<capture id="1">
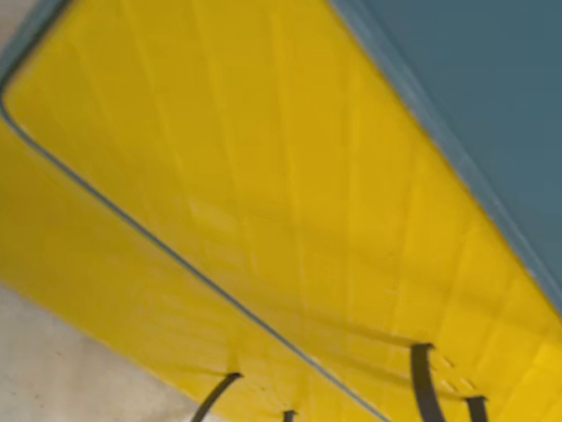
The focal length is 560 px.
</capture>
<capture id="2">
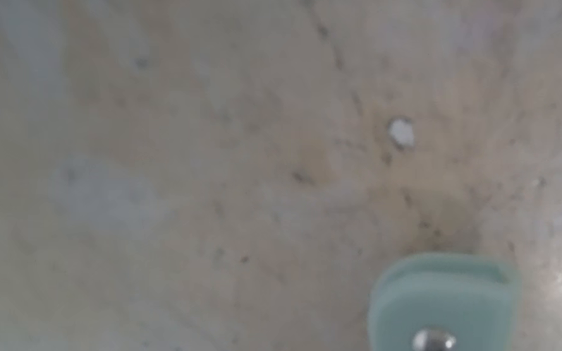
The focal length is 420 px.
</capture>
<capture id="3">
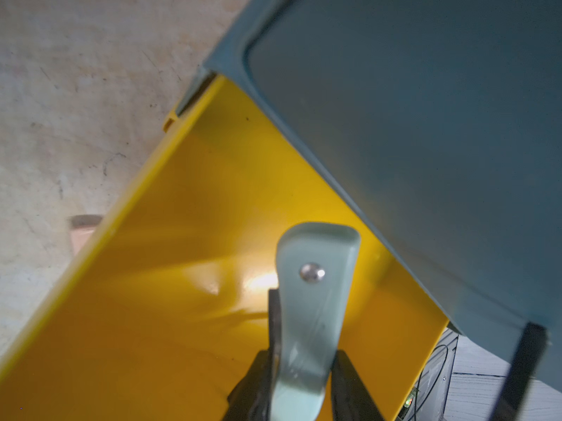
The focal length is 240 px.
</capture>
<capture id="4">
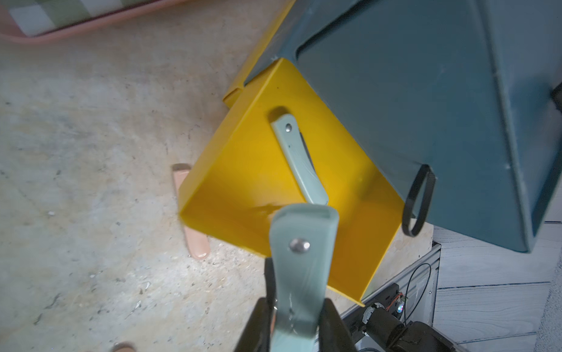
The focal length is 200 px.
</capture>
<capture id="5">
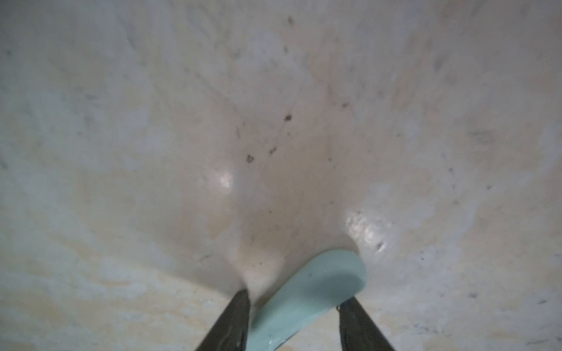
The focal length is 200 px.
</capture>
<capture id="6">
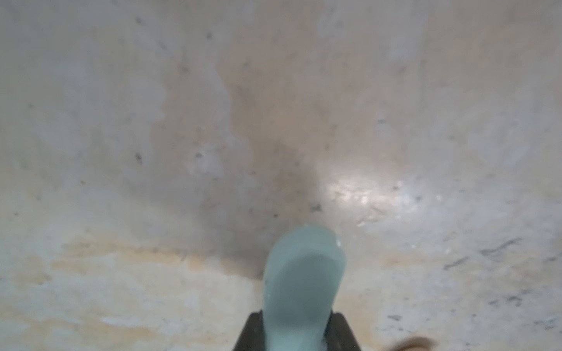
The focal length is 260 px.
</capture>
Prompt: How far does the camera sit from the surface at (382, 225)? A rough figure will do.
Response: ~4 inches

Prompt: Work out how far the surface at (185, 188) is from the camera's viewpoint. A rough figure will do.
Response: ~3 inches

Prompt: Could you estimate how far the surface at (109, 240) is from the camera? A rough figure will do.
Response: ~4 inches

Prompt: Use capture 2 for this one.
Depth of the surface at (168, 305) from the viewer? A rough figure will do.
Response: ~3 inches

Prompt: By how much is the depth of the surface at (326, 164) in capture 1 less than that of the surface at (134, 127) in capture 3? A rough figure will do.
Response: 3 inches

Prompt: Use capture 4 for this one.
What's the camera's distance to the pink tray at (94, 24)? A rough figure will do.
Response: ~7 inches

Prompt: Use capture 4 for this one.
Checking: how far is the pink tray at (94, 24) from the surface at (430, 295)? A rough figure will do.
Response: ~33 inches

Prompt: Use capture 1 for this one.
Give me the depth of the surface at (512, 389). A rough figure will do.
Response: ~5 inches

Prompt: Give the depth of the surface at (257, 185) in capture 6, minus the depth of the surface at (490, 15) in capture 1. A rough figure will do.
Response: 1 inch

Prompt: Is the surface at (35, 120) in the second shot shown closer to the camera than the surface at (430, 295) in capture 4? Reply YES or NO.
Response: YES

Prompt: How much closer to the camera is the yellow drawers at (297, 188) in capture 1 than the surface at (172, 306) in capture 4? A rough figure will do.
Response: 6 inches

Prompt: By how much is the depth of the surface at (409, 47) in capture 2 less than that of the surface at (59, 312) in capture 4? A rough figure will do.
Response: 5 inches

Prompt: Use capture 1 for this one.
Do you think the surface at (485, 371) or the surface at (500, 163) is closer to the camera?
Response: the surface at (500, 163)

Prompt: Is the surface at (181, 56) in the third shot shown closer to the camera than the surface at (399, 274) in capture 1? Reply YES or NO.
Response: NO

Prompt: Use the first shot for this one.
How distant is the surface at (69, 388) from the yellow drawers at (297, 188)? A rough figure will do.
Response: ~5 inches

